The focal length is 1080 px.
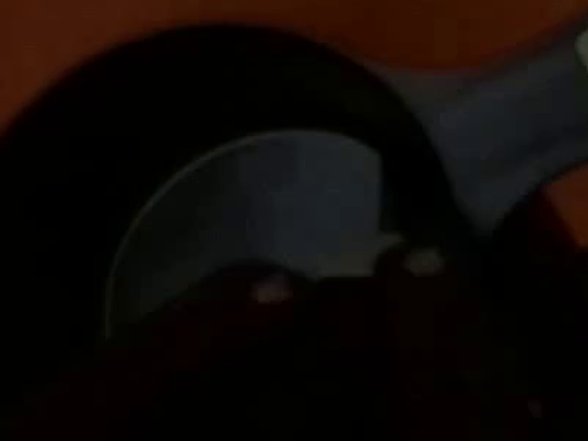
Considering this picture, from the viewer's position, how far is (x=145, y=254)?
210mm

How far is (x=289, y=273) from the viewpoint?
0.125 m

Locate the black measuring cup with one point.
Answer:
(248, 198)

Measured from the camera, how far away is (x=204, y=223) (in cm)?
20.7

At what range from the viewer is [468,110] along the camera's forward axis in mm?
161

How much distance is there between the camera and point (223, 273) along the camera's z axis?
12.5 cm

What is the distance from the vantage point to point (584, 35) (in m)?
0.152
